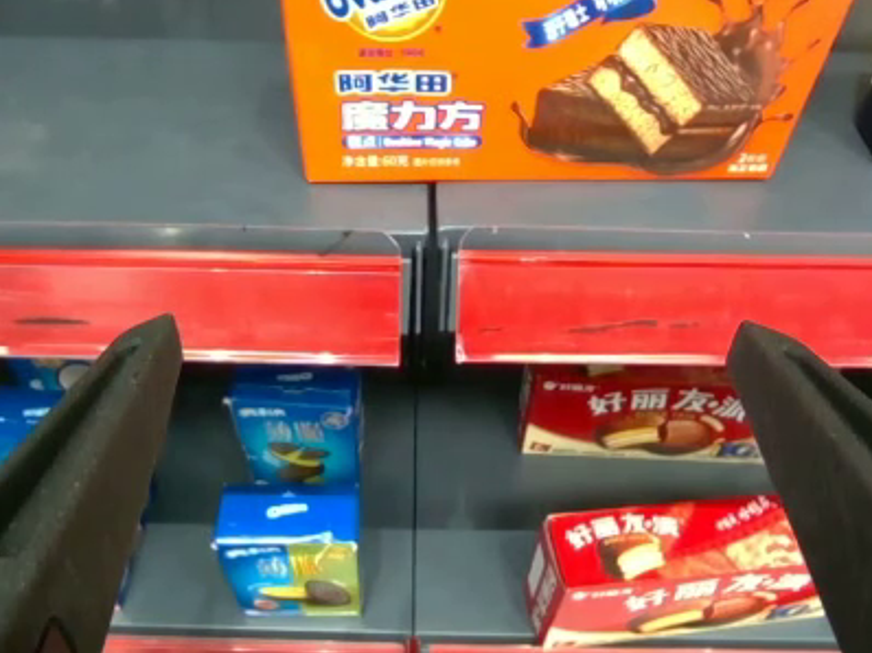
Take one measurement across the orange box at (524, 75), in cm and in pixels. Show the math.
Actual size ≈ 17.0 cm
Edge pixels: (292, 75), (816, 75)
Size in the image = 816 - 292 = 524 px
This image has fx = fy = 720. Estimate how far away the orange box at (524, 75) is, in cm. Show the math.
Depth = focal length · actual size / size in the image = 720 · 17.0 / 524 = 23.4 cm
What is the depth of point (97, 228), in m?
0.252
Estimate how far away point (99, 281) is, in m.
0.250
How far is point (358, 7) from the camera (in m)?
0.219
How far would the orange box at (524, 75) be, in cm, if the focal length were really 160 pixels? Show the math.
Depth = focal length · actual size / size in the image = 160 · 17.0 / 524 = 5.2 cm
